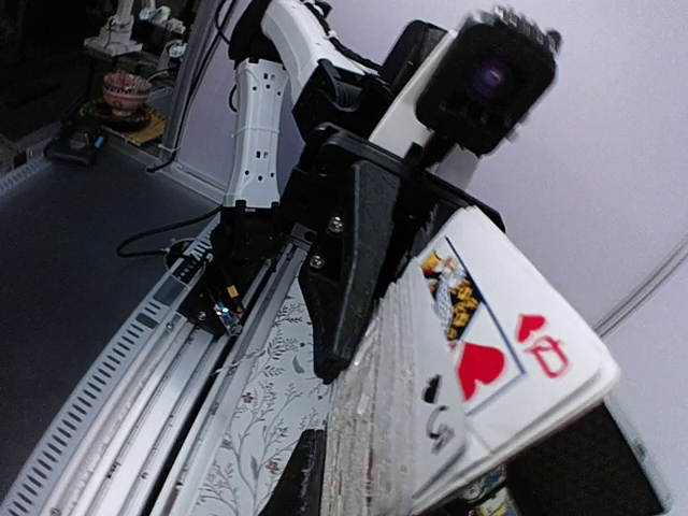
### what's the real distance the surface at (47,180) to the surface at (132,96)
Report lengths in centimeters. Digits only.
26.5

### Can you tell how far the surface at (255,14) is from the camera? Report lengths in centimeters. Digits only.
36.4

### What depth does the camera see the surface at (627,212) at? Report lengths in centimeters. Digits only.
56.3

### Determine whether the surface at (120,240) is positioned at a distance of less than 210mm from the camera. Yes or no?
no

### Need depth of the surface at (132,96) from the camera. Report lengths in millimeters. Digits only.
633

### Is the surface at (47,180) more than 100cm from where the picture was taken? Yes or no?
no

